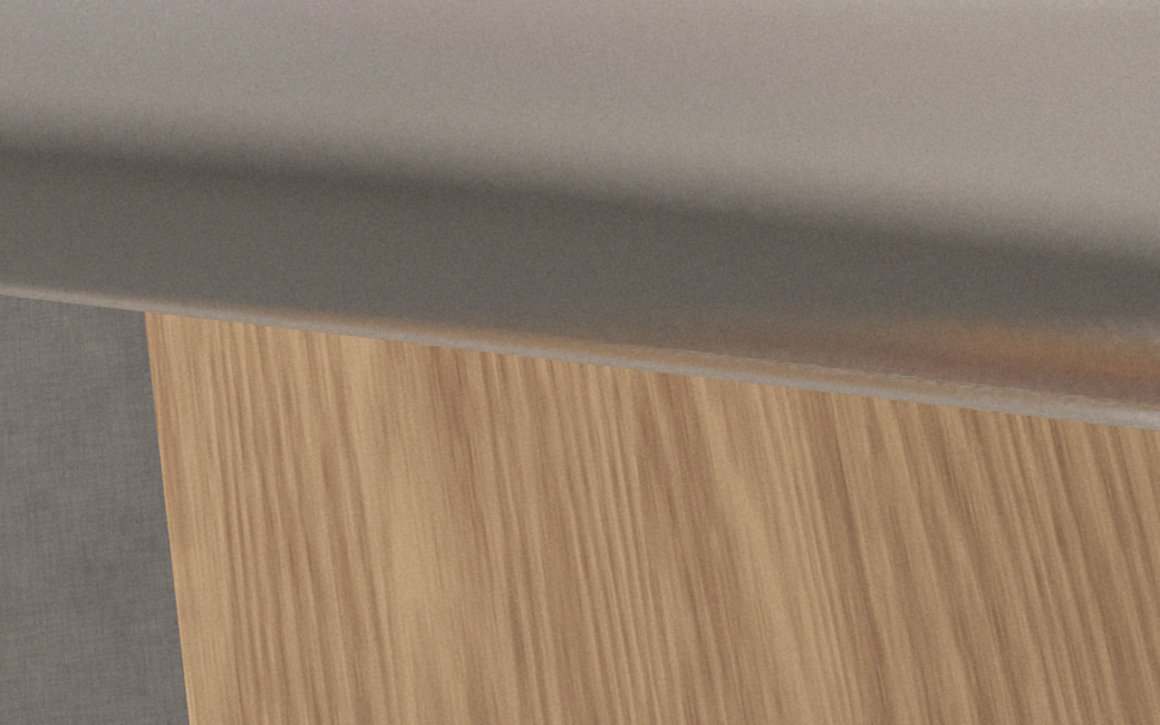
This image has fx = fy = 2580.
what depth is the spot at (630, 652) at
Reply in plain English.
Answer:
702 mm or so.
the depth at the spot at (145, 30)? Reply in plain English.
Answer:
Around 192 mm.
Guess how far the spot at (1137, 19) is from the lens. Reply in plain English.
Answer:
I'd estimate 167 mm.
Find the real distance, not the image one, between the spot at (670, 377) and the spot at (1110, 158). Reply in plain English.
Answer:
It's about 557 mm.
